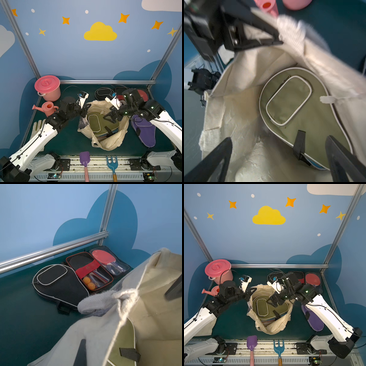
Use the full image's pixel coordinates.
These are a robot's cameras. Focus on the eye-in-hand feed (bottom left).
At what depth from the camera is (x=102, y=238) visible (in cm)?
80.4

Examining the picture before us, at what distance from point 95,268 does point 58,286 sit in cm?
22.4

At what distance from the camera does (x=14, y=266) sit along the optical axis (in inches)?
17.45

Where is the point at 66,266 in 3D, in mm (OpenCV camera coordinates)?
(-124, -36, 503)

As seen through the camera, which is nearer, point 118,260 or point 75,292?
point 75,292

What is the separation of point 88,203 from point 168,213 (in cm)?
41.1

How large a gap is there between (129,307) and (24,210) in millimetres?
511

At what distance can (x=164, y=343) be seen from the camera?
0.248 metres

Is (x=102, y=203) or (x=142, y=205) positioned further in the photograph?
(x=102, y=203)

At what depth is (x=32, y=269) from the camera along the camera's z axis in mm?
483

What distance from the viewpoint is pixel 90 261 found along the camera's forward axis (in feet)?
1.907

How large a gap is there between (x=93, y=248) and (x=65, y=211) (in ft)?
0.856

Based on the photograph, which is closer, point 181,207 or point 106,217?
point 181,207

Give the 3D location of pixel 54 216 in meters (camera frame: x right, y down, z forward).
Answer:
(-0.179, -0.263, 0.501)

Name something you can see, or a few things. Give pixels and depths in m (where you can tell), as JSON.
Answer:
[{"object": "black paddle case", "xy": [57, 281], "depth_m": 0.436}, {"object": "clear pack", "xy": [108, 259]}, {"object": "red-trimmed pack", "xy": [90, 272], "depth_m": 0.525}]

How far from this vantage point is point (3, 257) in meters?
0.439

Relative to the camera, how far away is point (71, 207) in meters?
0.539

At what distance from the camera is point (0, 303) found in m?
0.354
